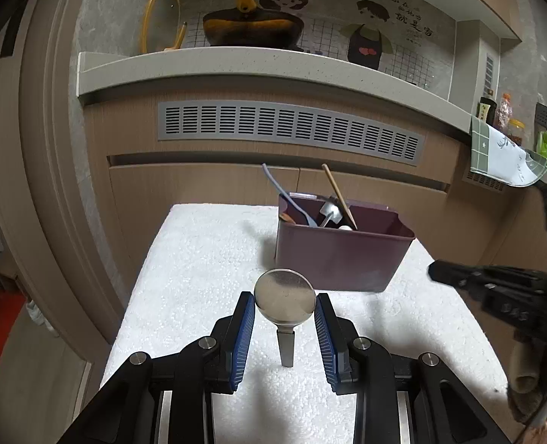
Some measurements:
Operator: Where in the image do you see the white-clothed table, and how far from the camera (in centimetres)?
Robot: (x=206, y=268), 33.2 cm
Operator: Depth of the stone shelf at (x=244, y=67) from the viewer, in centimetres? Number only.
Robot: 34.4
